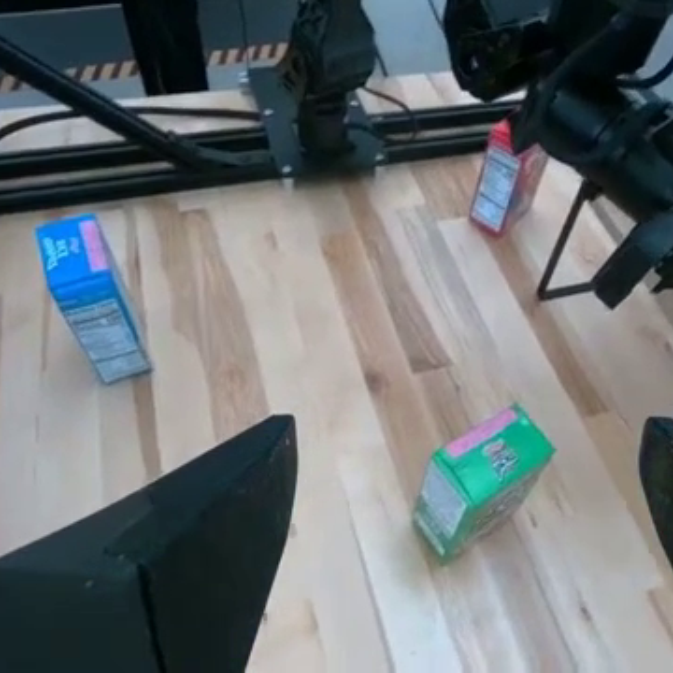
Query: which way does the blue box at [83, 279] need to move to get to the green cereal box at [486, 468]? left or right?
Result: Right
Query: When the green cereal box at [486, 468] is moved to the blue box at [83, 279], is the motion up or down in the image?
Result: Up
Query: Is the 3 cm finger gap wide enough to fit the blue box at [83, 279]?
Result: No
